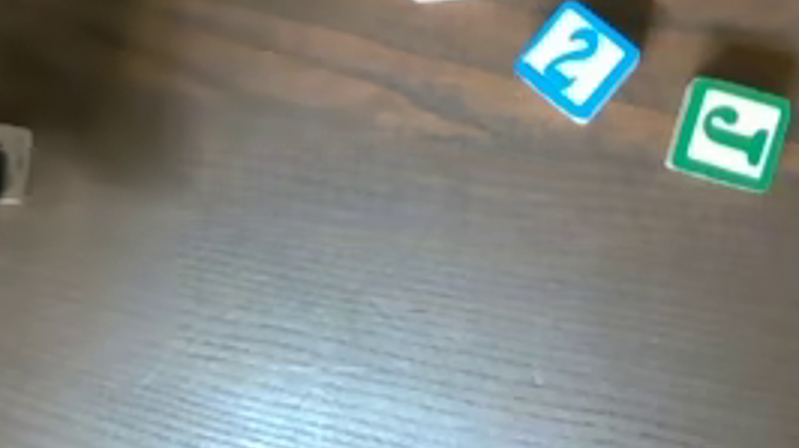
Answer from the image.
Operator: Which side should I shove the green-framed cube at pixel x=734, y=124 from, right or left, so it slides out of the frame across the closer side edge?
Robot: left
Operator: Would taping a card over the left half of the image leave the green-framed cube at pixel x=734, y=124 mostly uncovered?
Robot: yes
